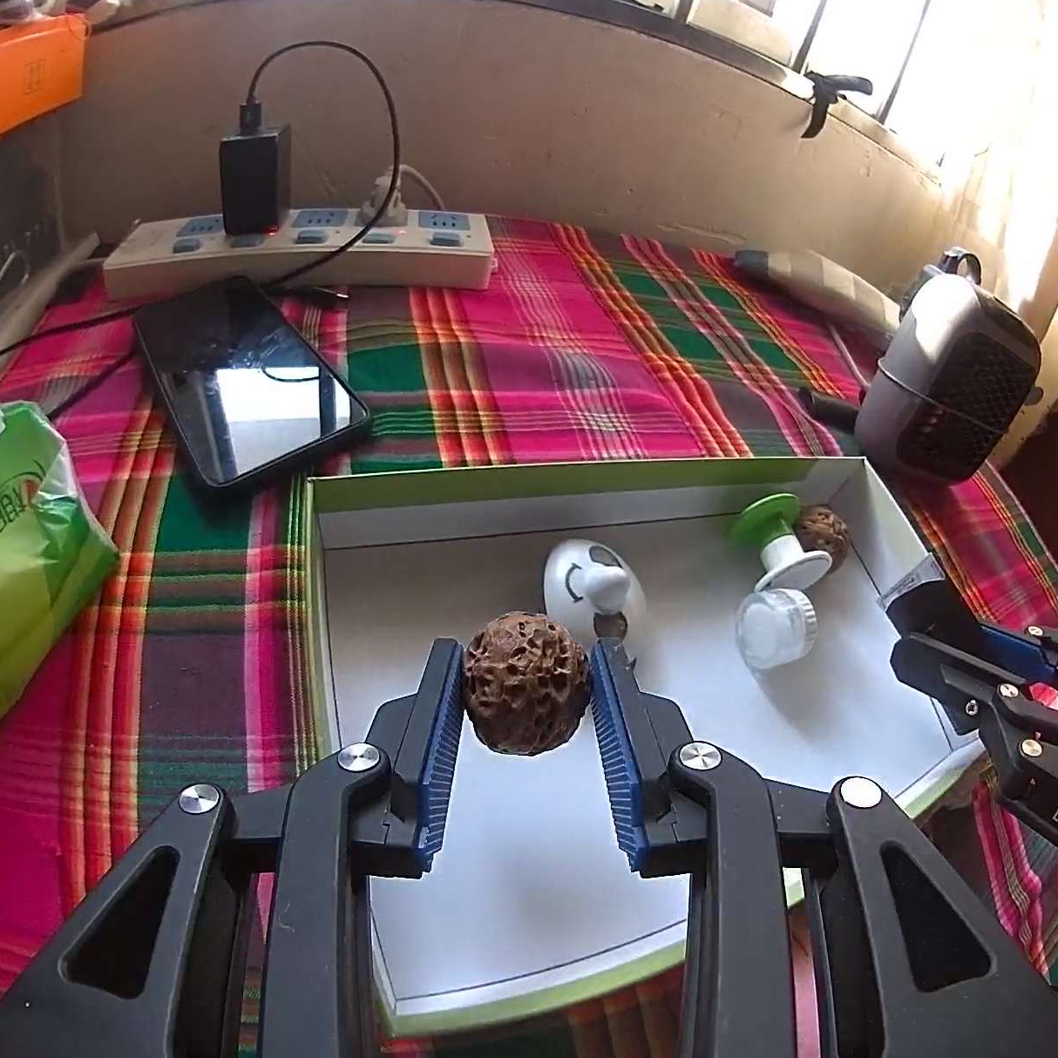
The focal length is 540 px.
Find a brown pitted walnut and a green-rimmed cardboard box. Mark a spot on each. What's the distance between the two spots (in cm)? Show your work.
Brown pitted walnut: pixel (524, 670), depth ≈ 10.1 cm
Green-rimmed cardboard box: pixel (528, 918), depth ≈ 11.4 cm
Difference in the image plane ≈ 7.7 cm
Depth difference = 11.4 − 10.1 = 1.3 cm
Straight-line distance = √(difference in the image plane² + depth difference²) = √(7.7² + 1.3²) = 7.8 cm
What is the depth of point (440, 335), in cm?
26.1
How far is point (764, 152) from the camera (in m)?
0.407
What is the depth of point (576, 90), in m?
0.348
